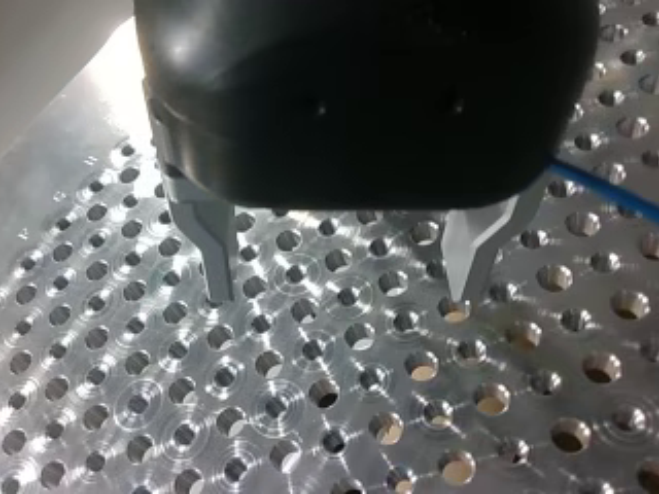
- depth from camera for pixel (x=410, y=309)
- Around 18.5 cm.
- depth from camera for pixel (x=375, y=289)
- Around 19.2 cm.
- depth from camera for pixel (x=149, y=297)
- Around 21.1 cm.
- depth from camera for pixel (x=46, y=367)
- Around 20.5 cm.
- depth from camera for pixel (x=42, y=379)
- Around 20.2 cm.
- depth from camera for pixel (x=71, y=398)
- Around 19.6 cm.
